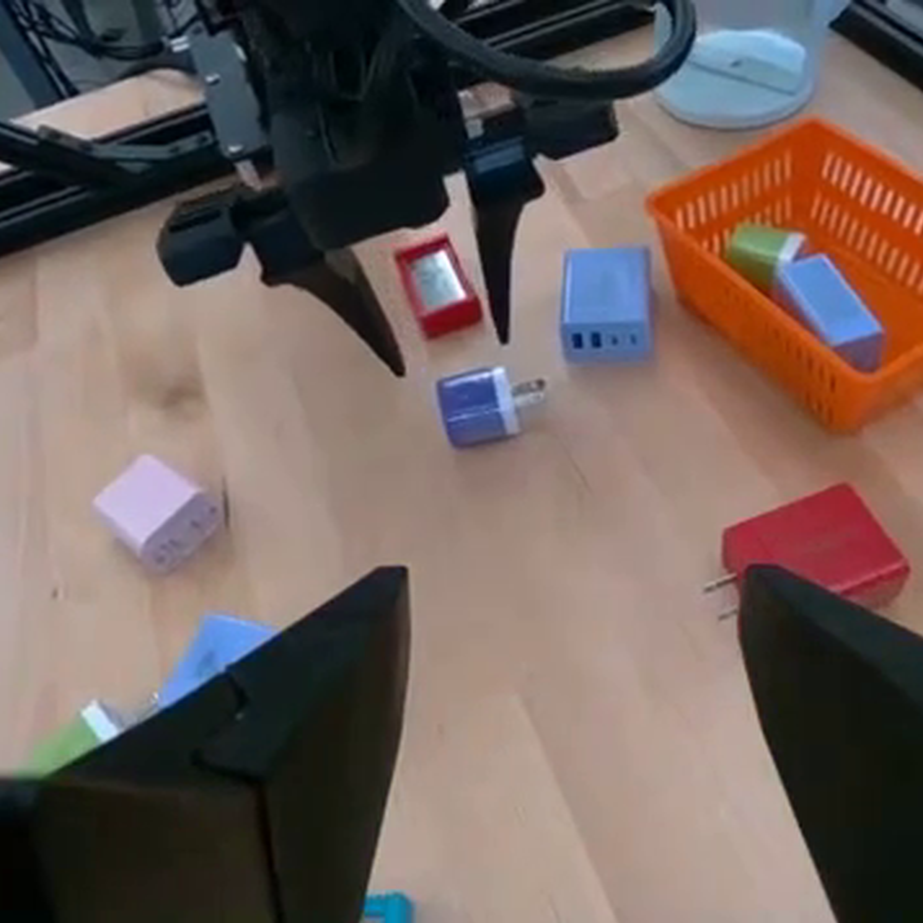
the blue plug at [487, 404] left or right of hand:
left
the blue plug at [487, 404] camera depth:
395mm
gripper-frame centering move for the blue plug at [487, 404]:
20mm to the left and 59mm down
